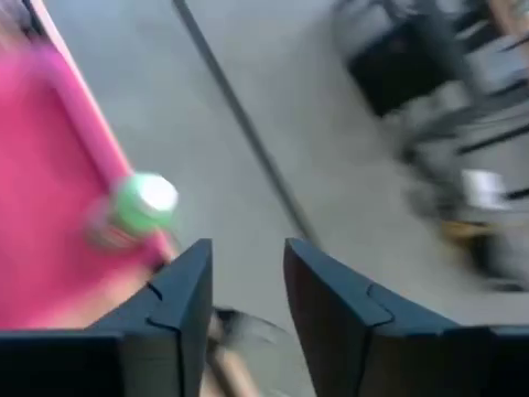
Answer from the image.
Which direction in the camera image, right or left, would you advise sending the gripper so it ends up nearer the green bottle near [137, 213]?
left
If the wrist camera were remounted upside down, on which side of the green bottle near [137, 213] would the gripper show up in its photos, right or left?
left
